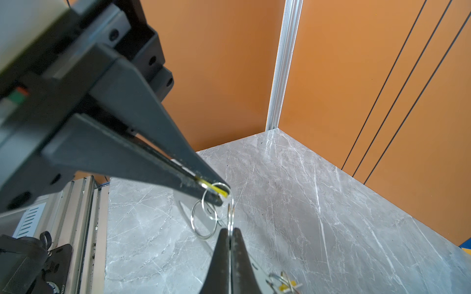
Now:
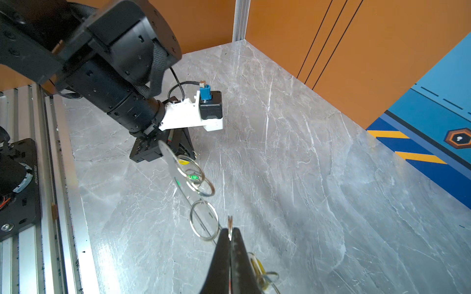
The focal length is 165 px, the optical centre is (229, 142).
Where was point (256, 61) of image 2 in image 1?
[293, 150]
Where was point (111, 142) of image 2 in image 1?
[147, 252]
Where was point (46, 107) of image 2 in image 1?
[93, 201]
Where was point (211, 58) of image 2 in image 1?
[248, 148]
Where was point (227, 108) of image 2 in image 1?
[271, 208]
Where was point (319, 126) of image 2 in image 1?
[391, 238]
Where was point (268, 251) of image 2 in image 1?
out of view
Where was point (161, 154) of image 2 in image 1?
moved
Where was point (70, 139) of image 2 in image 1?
[106, 246]
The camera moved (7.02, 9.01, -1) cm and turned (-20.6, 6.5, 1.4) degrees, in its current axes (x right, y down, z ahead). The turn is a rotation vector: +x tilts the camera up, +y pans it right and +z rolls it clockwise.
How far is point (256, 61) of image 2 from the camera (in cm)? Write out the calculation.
Match in image 1: (293, 150)
Lens distortion: small, but non-square pixels can throw off triangulation
Estimated depth: about 66.5 cm
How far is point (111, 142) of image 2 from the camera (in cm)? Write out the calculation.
Match in image 1: (147, 252)
Lens distortion: small, but non-square pixels can throw off triangulation
Estimated depth: about 39.3 cm
